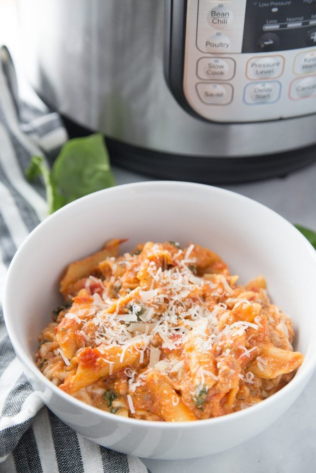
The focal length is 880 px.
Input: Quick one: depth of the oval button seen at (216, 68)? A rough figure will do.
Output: Around 0.54 m.
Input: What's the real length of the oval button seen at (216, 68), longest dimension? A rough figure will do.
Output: That's around 0.02 m.
